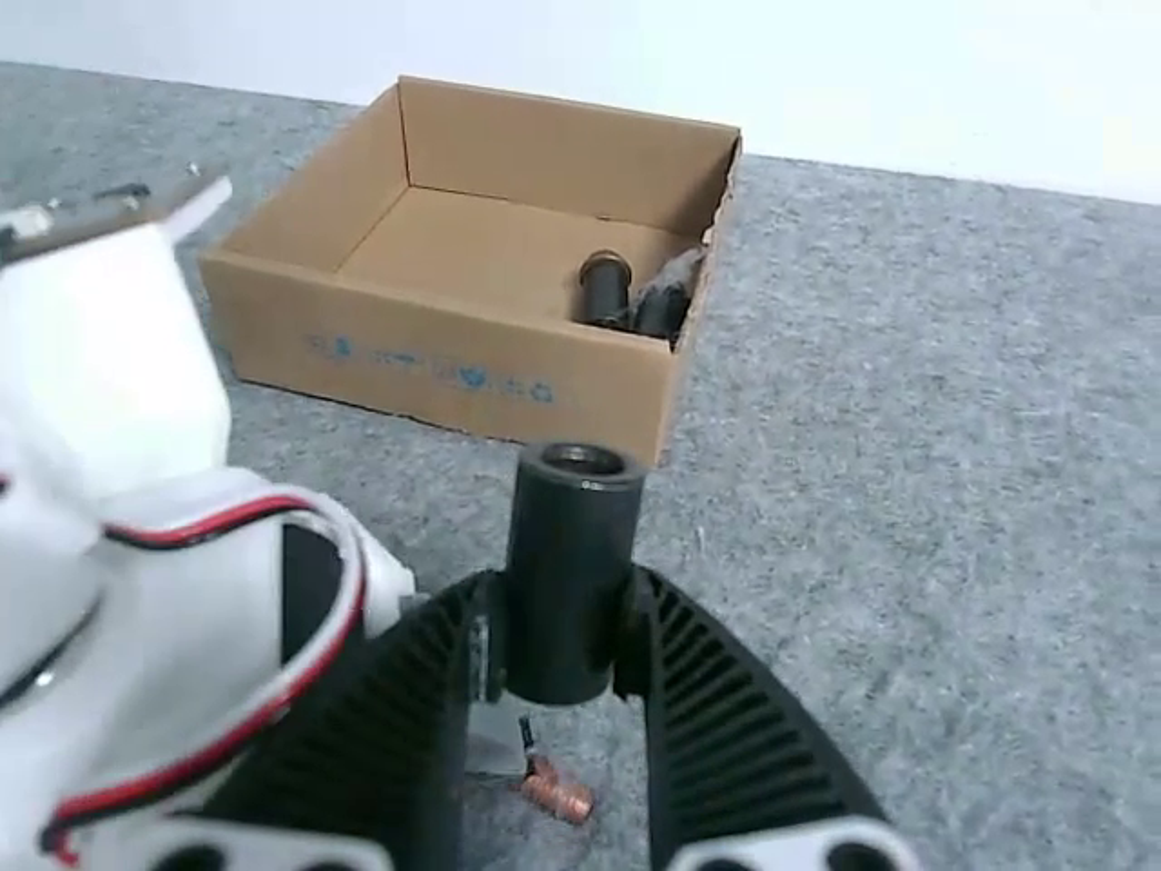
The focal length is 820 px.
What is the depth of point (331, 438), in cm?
27.1
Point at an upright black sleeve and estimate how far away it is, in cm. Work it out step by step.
Pixel: (565, 554)
Edges: (506, 565), (626, 583)
Size in pixels = sqrt((626 - 506)^2 + (583 - 565)^2) = 121 px
True size: about 1.9 cm
Distance from the camera = focal length * true size / size in pixels = 820 * 1.9 / 121 = 12.9 cm
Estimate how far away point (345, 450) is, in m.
0.267
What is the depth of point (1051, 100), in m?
0.385
